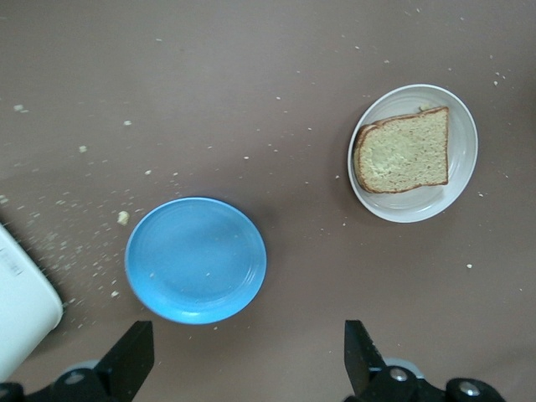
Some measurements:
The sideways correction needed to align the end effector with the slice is 19.5 cm to the right.
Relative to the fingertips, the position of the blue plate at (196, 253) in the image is higher.
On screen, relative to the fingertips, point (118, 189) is higher.
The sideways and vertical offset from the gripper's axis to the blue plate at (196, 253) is 10.0 cm to the left and 3.7 cm down.
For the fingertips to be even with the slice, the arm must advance 30.8 cm.
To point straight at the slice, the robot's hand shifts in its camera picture up.
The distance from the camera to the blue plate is 47.8 cm.
